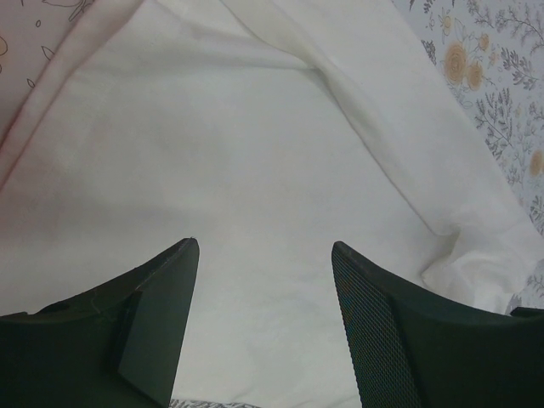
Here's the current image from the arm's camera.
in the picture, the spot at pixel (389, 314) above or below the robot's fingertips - Below.
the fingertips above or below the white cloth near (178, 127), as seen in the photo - Below.
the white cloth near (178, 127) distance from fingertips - 104 millimeters.
